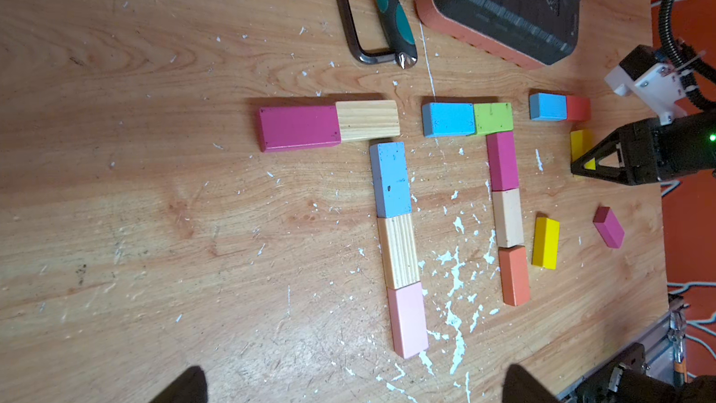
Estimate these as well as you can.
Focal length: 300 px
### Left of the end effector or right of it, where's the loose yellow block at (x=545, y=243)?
Right

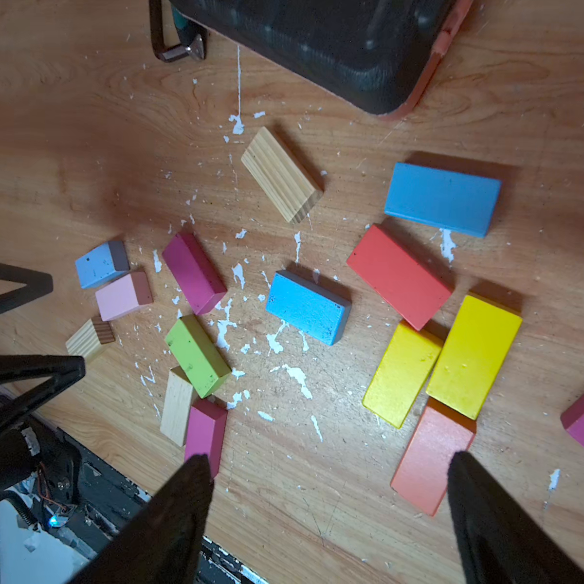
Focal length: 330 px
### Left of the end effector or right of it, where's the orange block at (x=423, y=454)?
Right

